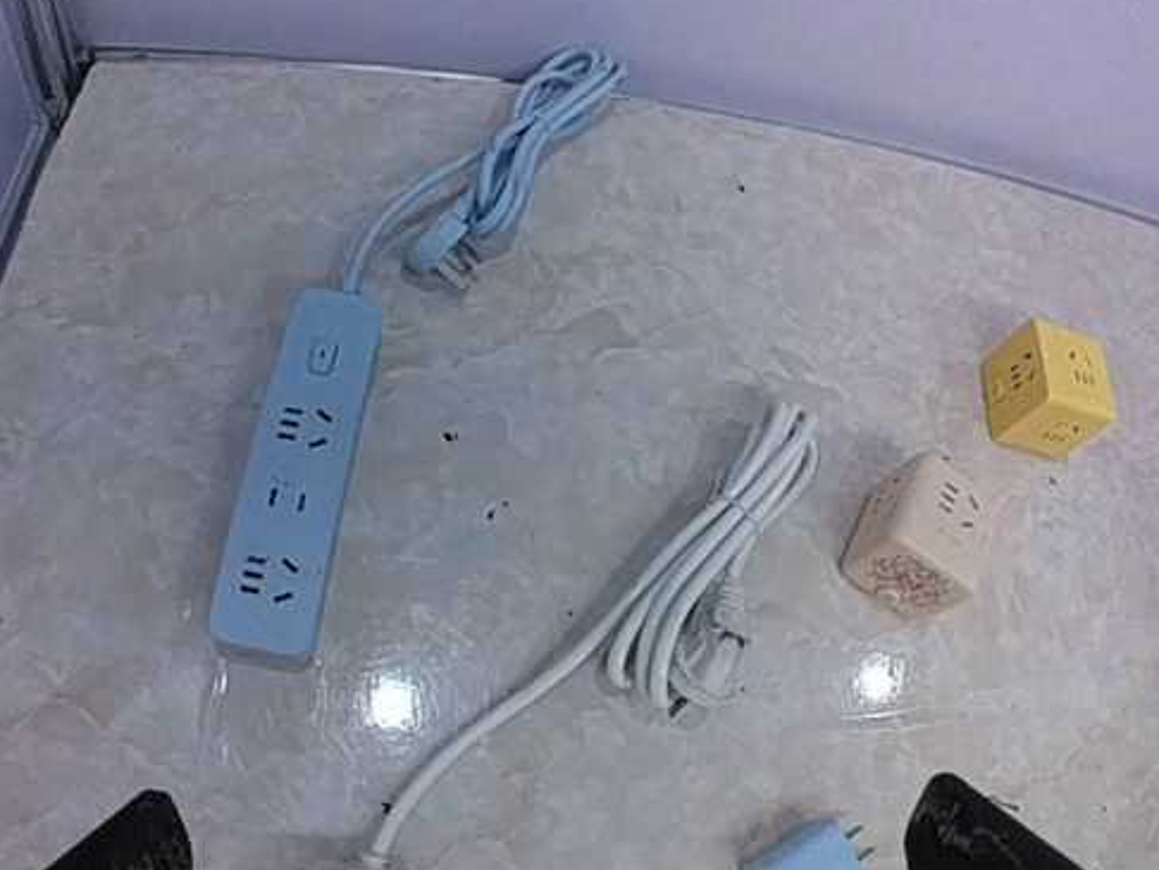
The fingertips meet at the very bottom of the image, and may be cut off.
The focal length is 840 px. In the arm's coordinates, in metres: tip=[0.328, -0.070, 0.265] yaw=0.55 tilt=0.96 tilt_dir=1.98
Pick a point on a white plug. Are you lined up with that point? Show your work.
White plug: at (924, 530)
Spot straight below the gripper: (422, 840)
Error right in the image ≈ 0.220 m
Error up in the image ≈ 0.124 m
Image right, in the arm's axes = (cos(yaw), sin(yaw)) = (cos(0.55), sin(0.55)) = (0.853, 0.523)
Image up, in the arm's axes = (-sin(yaw), cos(yaw)) = (-0.523, 0.853)
Move = error right × image right + error up × image up = 0.220 × (0.853, 0.523) + 0.124 × (-0.523, 0.853) = (0.123, 0.221) m
Goal = tip + move = (0.328, -0.070) + (0.123, 0.221) = (0.451, 0.151) m
Length of the move = √(0.123² + 0.221²) = 0.253 m
Lined up (within 0.02 m)? 0.253 ≥ 0.02, so no
